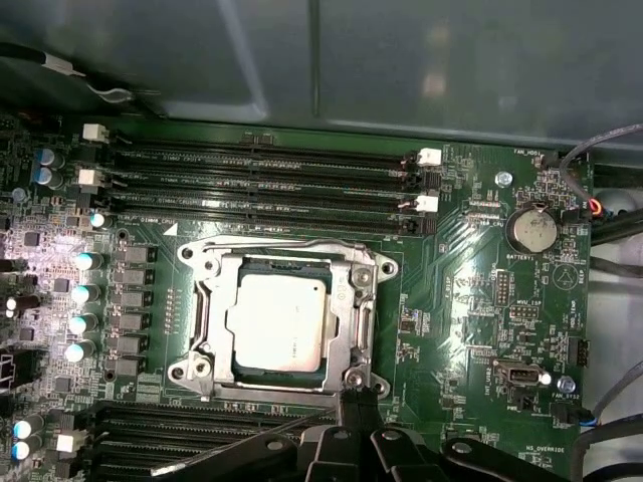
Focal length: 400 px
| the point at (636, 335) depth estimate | 20.1 cm |
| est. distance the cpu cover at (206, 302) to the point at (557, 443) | 17.6 cm |
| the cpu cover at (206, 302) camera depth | 18.1 cm |
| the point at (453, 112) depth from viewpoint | 16.2 cm |
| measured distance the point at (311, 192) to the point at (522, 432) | 15.0 cm |
